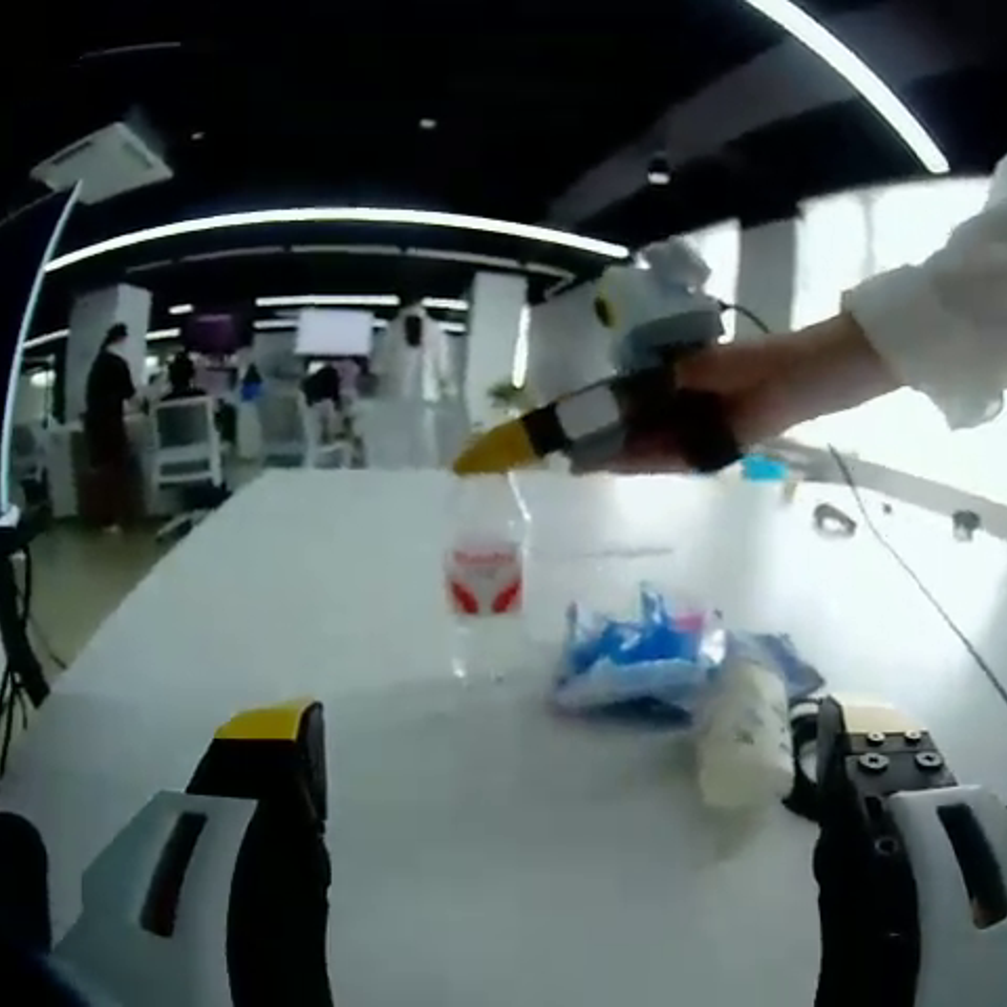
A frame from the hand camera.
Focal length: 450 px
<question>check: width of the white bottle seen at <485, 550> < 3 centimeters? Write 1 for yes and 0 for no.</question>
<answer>0</answer>
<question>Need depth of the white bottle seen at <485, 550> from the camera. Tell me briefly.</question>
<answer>The depth of the white bottle seen at <485, 550> is 25.5 centimeters.</answer>
